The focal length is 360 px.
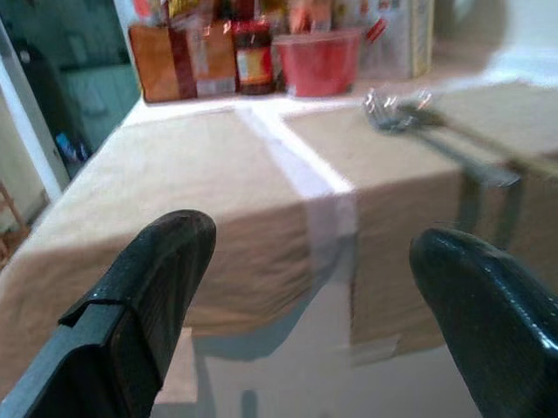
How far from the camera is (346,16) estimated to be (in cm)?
58.6

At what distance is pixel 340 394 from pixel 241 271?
23.6cm

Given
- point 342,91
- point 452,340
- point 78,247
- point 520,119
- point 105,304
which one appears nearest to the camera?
point 105,304

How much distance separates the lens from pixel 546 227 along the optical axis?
30.5 cm

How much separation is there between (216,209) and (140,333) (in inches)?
7.09

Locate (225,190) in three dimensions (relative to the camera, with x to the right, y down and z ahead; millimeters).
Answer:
(-44, -12, 269)

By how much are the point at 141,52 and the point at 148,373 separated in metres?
0.610

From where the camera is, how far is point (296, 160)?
1.005 feet

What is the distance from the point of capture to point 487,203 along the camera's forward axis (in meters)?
0.275

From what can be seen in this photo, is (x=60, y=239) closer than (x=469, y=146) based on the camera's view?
Yes

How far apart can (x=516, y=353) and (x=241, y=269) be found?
20.0 centimetres

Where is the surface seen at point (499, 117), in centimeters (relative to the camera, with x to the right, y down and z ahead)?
(21.5, -8.8, 35.1)

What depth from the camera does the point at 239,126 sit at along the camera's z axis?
42.6 cm

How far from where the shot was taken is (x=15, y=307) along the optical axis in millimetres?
223

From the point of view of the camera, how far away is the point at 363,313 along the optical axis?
322 mm

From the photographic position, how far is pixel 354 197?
0.813ft

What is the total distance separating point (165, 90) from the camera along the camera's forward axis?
60.2 cm

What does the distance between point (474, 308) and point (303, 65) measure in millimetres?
480

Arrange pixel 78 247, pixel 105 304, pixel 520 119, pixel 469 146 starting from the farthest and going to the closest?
pixel 520 119, pixel 469 146, pixel 78 247, pixel 105 304

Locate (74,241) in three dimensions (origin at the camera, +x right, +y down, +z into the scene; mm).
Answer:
(-135, 23, 225)

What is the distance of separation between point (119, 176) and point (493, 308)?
0.314 metres

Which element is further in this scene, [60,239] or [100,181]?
[100,181]
